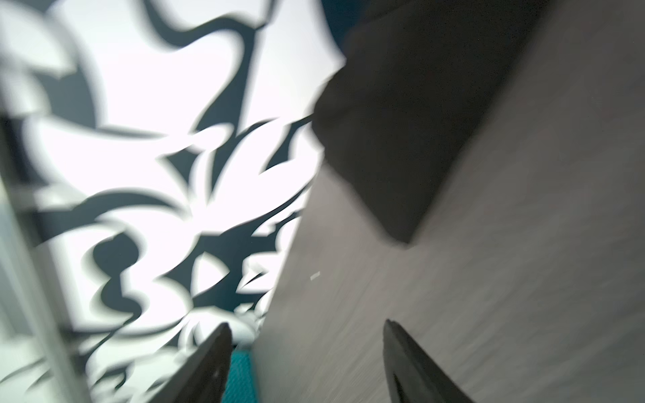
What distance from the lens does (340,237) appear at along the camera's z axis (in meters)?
0.325

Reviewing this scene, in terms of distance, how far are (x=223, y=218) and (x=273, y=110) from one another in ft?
0.692

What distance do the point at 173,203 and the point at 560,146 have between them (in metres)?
0.456

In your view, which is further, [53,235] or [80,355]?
[80,355]

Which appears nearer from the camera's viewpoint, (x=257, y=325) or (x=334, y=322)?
(x=334, y=322)

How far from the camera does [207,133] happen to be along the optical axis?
343 millimetres

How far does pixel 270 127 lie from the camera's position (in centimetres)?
36.9

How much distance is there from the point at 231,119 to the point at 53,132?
0.689 ft

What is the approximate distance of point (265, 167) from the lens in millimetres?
405

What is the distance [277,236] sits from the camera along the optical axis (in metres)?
0.504

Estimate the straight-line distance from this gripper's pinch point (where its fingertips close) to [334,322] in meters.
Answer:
0.259

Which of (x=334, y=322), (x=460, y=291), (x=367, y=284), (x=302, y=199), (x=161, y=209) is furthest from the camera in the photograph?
(x=302, y=199)

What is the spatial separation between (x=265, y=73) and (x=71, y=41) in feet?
0.690

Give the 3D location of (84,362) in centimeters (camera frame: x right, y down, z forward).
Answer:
(-49.8, 32.8, 49.8)

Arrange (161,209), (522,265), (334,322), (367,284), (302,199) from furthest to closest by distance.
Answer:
(302,199)
(161,209)
(334,322)
(367,284)
(522,265)

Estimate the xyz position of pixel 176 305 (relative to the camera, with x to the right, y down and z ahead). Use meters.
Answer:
(-0.301, 0.215, 0.513)

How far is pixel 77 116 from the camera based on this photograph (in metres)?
0.279

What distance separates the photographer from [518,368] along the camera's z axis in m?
0.149

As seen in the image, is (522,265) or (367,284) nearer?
(522,265)

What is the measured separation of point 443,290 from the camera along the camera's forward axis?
0.194 meters

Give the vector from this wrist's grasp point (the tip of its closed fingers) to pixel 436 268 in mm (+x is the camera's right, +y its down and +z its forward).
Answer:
(115, 3, 107)

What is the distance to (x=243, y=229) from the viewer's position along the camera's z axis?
46.3 centimetres

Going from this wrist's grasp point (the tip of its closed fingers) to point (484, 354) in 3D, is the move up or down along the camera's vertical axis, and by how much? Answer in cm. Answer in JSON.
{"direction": "down", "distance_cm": 5.4}

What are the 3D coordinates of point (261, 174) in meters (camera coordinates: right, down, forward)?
(-0.086, -0.050, 0.410)

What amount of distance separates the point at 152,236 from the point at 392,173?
1.354 ft

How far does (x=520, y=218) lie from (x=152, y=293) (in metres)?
0.588

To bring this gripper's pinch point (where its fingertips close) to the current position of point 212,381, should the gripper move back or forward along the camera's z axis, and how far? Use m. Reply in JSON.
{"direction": "back", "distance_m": 0.019}
